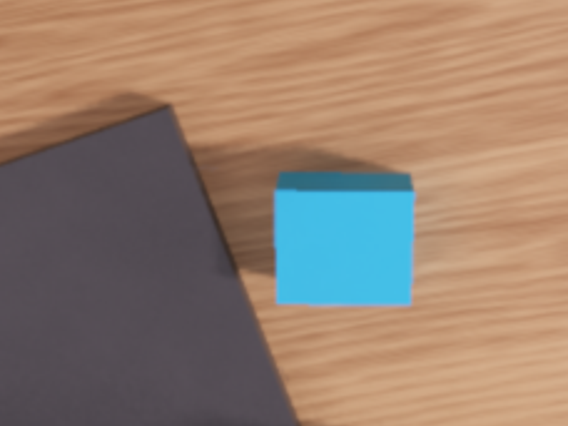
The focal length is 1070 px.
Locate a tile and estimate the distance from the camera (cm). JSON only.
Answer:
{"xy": [68, 322], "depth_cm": 23.0}

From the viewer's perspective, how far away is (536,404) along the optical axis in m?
0.236

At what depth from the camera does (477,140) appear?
0.716 ft

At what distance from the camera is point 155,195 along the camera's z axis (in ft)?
0.722

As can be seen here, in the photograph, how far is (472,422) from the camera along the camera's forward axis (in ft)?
0.782

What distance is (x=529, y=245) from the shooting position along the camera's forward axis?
22.4 cm

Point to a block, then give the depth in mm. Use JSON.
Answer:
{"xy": [345, 237], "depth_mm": 212}

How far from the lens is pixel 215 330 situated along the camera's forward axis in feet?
0.751
